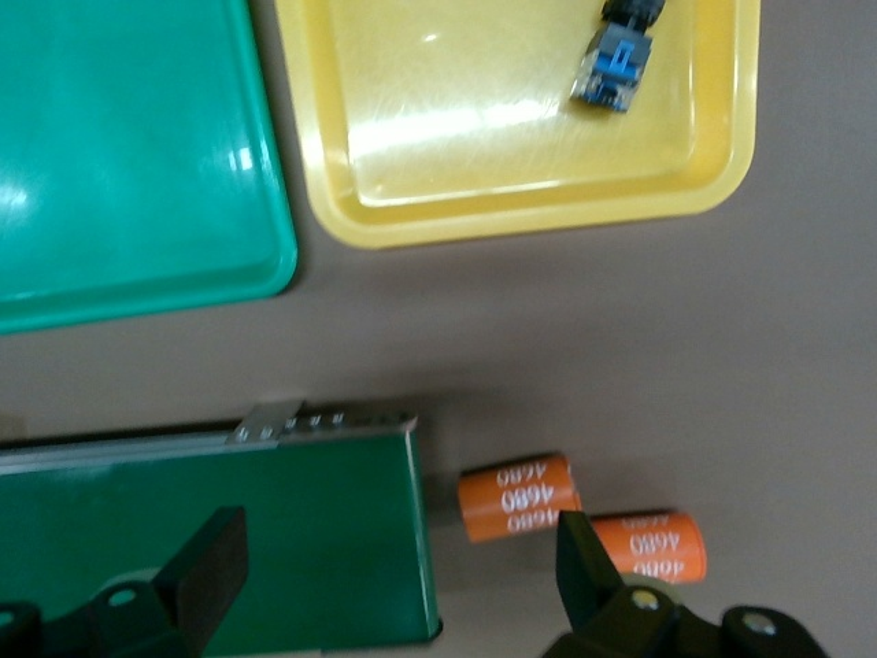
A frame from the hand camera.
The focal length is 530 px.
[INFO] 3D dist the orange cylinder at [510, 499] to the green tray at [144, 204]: 0.31 meters.
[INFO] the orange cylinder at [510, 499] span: 0.08 meters.
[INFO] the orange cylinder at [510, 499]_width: 0.05 meters.
